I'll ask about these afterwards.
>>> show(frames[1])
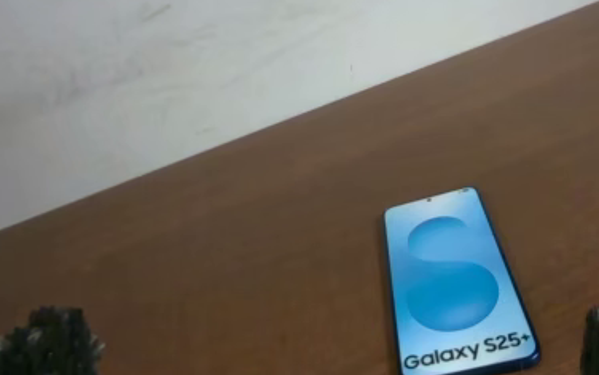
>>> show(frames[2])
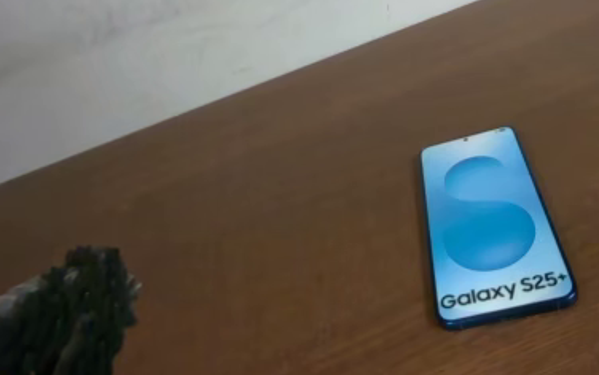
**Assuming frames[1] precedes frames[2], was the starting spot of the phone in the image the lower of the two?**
yes

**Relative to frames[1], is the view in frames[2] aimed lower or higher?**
lower

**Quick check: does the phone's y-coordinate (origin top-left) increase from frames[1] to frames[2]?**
no

